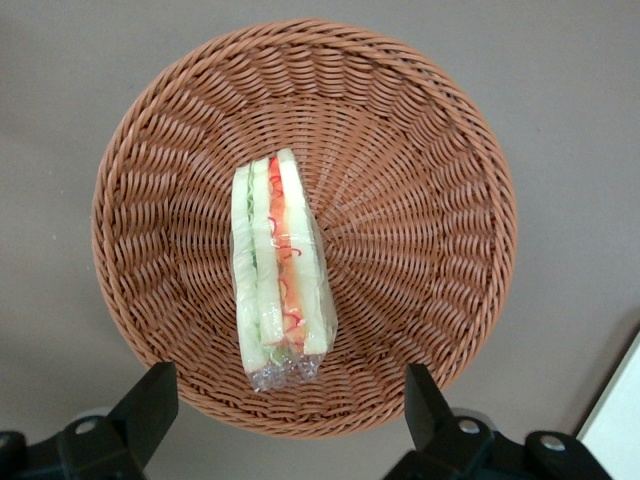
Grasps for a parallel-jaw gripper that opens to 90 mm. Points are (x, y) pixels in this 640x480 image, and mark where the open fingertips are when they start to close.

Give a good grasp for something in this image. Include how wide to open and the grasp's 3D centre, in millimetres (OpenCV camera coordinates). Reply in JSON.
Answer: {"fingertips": [[218, 316], [343, 266]], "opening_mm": 81, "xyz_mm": [-25, 27, 227]}

